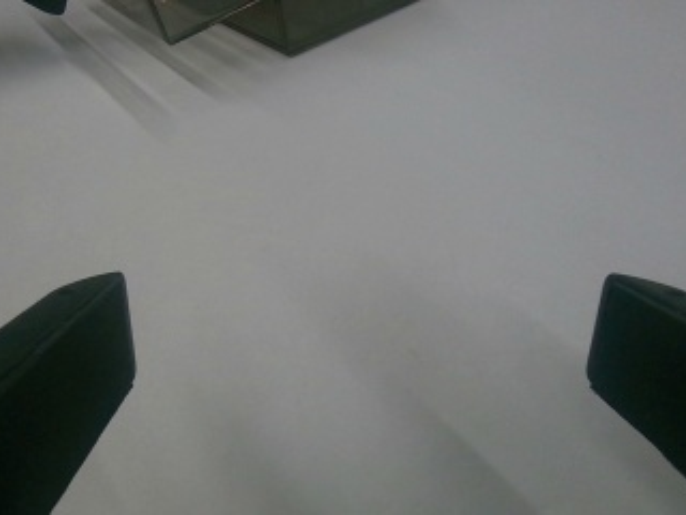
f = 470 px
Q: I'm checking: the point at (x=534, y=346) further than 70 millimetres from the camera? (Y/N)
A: Y.
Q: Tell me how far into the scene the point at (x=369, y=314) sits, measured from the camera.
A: Roughly 154 millimetres.
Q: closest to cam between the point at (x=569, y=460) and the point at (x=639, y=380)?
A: Should be the point at (x=639, y=380).
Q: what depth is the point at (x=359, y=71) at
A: Somewhere near 270 millimetres.
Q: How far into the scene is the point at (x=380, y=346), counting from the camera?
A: 146 millimetres from the camera.
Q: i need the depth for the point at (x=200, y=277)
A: Its depth is about 169 millimetres.
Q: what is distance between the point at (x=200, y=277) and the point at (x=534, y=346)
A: About 114 millimetres, straight-line.
